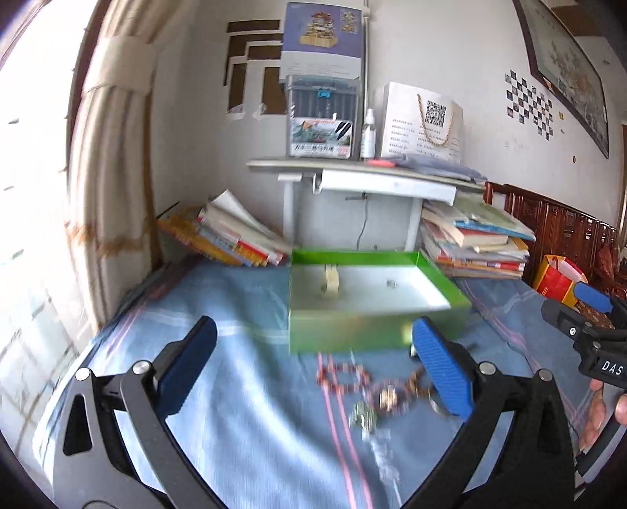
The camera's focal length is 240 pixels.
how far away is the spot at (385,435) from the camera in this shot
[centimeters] Looks like 19.4 cm.
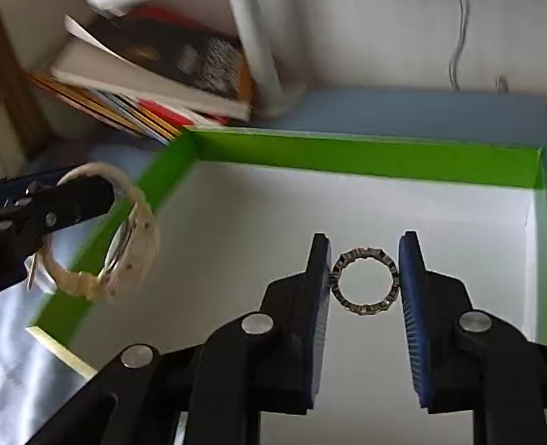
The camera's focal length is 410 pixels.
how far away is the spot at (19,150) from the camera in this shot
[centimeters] Looks like 46.6 cm.
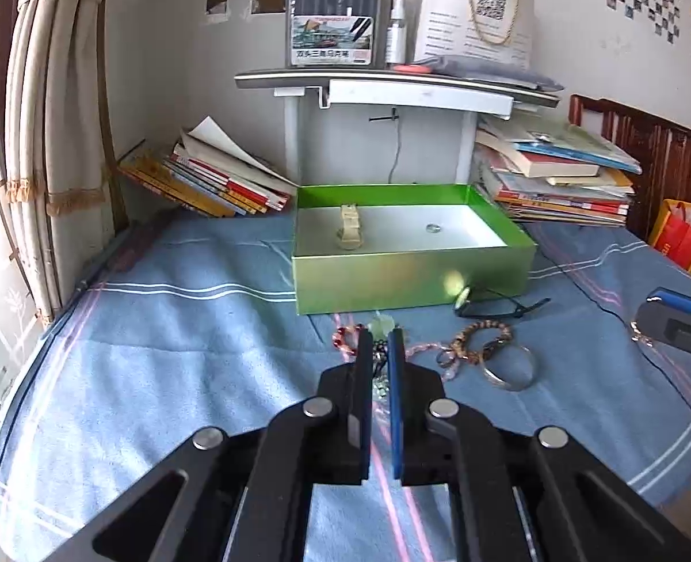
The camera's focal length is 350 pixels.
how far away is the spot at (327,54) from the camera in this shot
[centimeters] Looks like 45.3 cm.
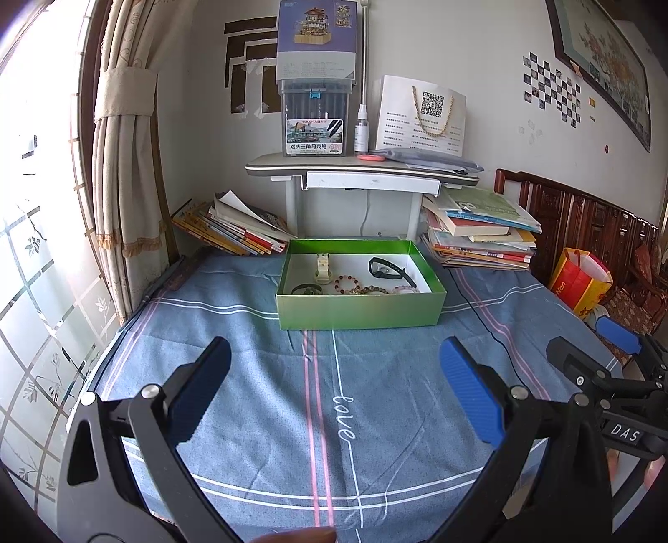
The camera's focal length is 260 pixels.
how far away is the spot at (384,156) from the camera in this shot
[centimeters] Looks like 49.9 cm.
